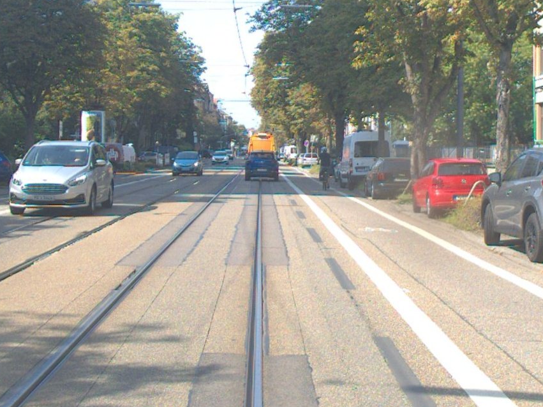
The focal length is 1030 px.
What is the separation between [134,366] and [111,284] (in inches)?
173

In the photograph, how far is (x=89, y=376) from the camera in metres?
6.95

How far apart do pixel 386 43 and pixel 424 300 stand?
25.5 meters

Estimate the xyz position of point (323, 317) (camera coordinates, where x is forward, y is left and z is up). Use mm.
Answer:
(9351, -466, -977)

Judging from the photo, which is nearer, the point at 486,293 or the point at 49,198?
the point at 486,293

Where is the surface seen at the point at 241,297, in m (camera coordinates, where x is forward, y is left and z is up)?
(10.69, 0.30, -0.92)

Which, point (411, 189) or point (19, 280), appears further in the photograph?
point (411, 189)

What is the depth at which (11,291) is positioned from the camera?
35.7ft

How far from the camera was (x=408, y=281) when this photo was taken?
40.0 ft

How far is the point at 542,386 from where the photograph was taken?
6.87m

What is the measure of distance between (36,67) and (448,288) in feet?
145

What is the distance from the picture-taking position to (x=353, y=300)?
1051cm

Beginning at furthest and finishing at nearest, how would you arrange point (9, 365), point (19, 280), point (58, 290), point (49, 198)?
point (49, 198) > point (19, 280) > point (58, 290) > point (9, 365)

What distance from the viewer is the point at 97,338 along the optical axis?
835 cm

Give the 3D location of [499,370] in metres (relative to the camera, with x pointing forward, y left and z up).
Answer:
(7.32, -1.61, -1.13)

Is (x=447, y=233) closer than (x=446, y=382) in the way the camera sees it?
No

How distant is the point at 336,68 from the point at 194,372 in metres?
44.9

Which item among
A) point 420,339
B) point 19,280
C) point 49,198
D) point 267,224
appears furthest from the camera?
point 49,198

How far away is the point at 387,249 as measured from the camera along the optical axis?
1613 centimetres

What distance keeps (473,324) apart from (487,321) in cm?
38

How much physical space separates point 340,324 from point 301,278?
3.18m

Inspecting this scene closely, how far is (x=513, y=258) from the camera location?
15.8m

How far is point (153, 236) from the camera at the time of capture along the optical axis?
17645 mm
